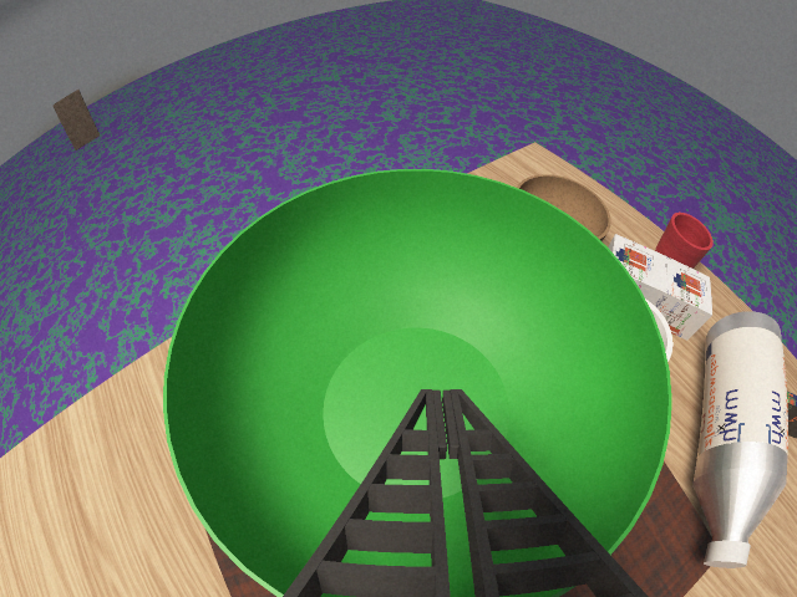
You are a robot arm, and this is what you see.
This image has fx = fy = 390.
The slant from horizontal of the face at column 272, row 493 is 52 deg.
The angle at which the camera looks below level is 55 deg.
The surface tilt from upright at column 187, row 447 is 4 deg.
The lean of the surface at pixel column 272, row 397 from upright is 49 deg.
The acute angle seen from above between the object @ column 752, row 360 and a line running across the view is 63 deg.
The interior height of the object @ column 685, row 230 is 3 cm.
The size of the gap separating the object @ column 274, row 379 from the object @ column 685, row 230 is 16 cm.
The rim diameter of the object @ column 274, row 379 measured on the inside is 23 cm.
